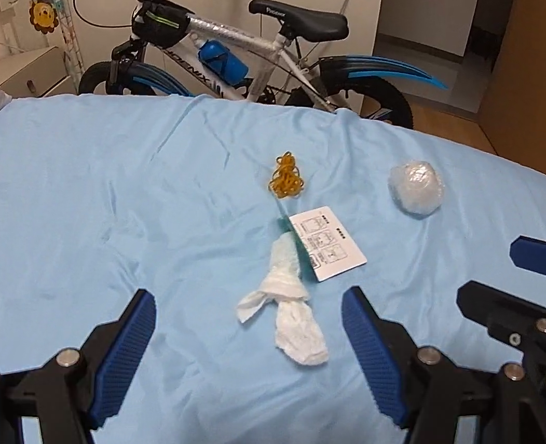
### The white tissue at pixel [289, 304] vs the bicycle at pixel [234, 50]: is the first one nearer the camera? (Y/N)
Y.

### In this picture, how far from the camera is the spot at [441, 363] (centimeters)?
~7.3 cm.

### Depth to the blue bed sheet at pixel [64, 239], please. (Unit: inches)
~13.0 in.

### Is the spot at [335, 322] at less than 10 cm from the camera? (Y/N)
N.

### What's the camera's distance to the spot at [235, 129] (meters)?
~0.477 m.

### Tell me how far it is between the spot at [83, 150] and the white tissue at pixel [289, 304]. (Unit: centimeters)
~40.7 cm.

